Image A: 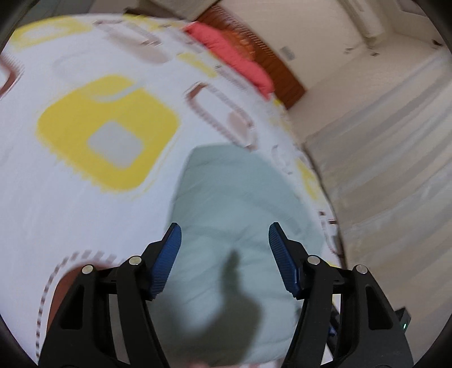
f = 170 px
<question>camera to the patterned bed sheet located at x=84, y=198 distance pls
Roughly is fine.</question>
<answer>About 13 centimetres from the camera.</answer>
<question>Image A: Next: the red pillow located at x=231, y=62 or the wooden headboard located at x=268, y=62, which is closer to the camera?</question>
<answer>The red pillow.</answer>
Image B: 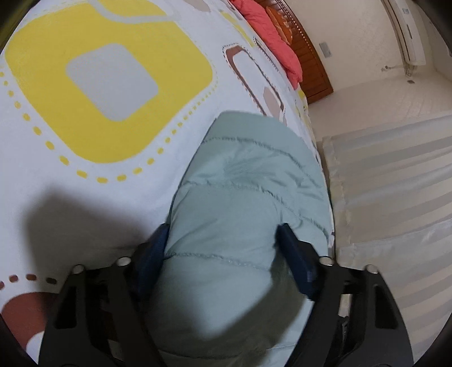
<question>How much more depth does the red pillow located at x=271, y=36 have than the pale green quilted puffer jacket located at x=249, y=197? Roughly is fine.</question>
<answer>Close to 72 centimetres.</answer>
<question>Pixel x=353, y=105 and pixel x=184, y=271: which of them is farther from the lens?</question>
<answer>Pixel x=353, y=105 is more distant.</answer>
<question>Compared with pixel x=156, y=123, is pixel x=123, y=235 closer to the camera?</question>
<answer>yep</answer>
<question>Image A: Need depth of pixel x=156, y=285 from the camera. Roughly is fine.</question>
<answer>Pixel x=156, y=285 sits about 7 centimetres away.</answer>
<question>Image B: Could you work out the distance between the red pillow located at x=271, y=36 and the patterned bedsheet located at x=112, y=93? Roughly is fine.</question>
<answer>The distance is about 123 centimetres.</answer>
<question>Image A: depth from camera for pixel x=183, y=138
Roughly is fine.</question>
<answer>29 centimetres from the camera.</answer>
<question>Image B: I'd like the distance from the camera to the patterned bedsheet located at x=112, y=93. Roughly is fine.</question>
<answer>Estimated at 9 centimetres.</answer>
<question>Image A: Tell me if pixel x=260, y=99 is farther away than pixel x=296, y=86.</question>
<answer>nope</answer>
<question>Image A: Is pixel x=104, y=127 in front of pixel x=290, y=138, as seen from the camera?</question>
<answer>yep</answer>
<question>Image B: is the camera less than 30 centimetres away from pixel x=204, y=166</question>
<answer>yep</answer>
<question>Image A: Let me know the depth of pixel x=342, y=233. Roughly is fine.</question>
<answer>Roughly 66 centimetres from the viewpoint.</answer>
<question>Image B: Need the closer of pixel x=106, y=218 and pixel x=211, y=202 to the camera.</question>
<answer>Looks like pixel x=106, y=218.</answer>
